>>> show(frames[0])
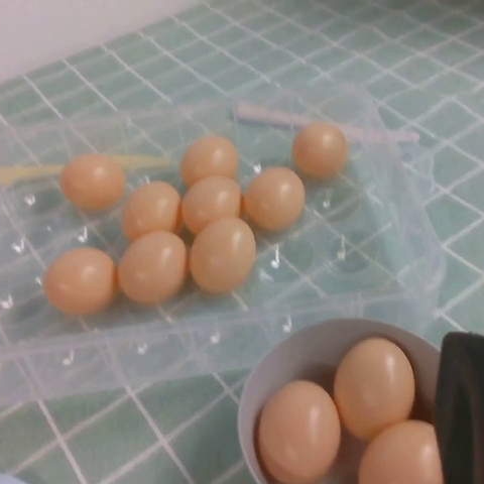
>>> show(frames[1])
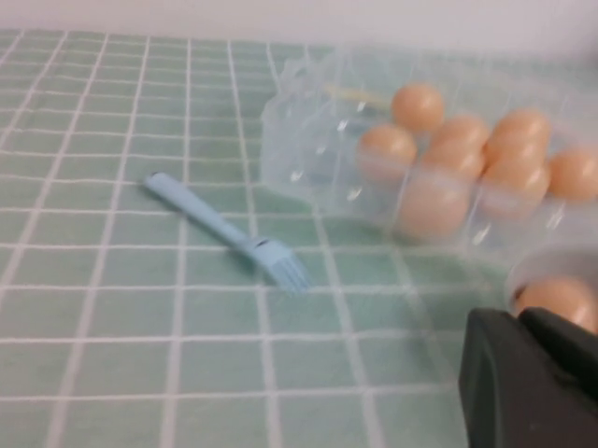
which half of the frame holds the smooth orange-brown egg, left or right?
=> right
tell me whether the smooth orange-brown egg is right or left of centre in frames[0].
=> left
